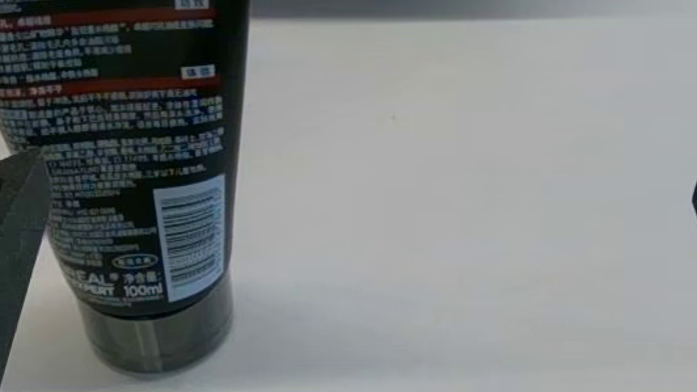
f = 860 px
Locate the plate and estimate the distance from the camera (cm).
Not in this picture
Report the depth value at the black tube at (112,127). No need to be exact.
20 cm
When you look at this picture and think about how far things are from the camera, which would you say is nearer, point (670,247) or point (169,8)?
Point (169,8)
